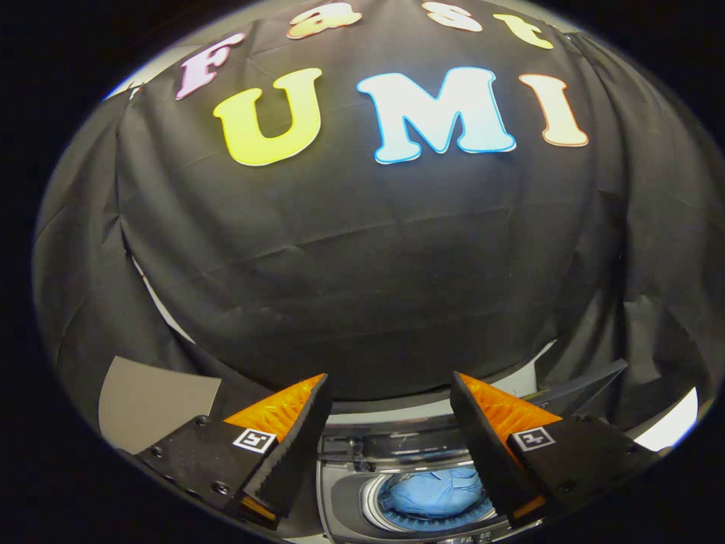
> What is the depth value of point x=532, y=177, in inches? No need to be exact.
about 20 inches
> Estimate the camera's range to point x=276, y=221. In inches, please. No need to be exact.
about 25 inches
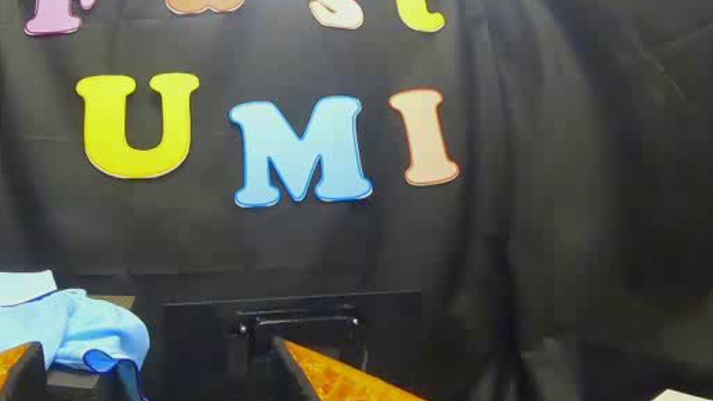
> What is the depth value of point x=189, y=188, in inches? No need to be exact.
about 41 inches
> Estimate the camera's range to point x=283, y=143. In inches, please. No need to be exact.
about 44 inches
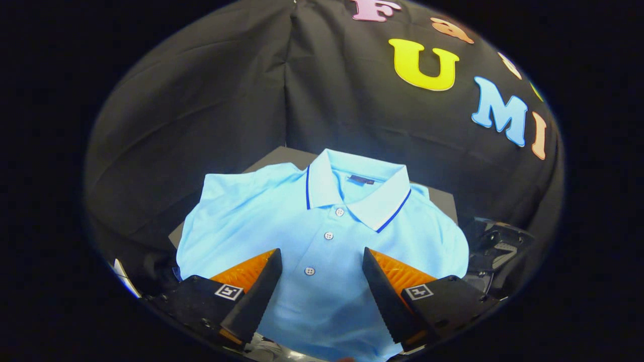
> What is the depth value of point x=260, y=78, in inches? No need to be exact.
about 19 inches
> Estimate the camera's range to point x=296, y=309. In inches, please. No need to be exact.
about 4 inches
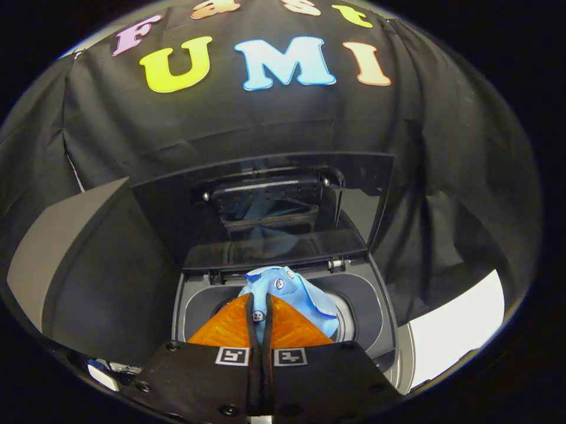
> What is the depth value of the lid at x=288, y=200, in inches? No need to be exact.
about 10 inches
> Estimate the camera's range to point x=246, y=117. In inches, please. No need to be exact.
about 25 inches
